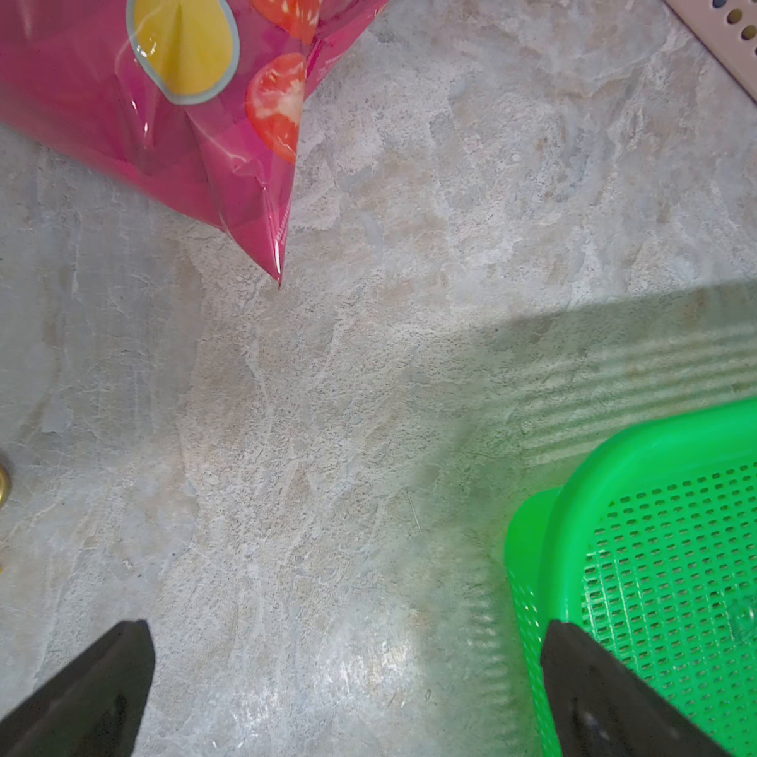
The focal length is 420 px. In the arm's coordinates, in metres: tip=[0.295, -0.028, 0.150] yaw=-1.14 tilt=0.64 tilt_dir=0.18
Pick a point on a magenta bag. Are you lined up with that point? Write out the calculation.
Magenta bag: pixel (47, 64)
Going straight down, the gripper lands at: (305, 531)
Gap right in the picture ≈ -0.102 m
Gap up in the picture ≈ 0.171 m
Picture right, in the arm's axes = (cos(yaw), sin(yaw)) = (cos(-1.14), sin(-1.14)) = (0.418, -0.909)
Picture up, in the arm's axes = (-sin(yaw), cos(yaw)) = (0.909, 0.418)
Move = gap right · picture right + gap up · picture up = -0.102 · (0.418, -0.909) + 0.171 · (0.909, 0.418) = (0.113, 0.164) m
Goal = tip + move = (0.295, -0.028) + (0.113, 0.164) = (0.408, 0.136) m
Length of the move = √(0.113² + 0.164²) = 0.199 m
Lined up (within 0.02 m)? 0.199 ≥ 0.02, so no
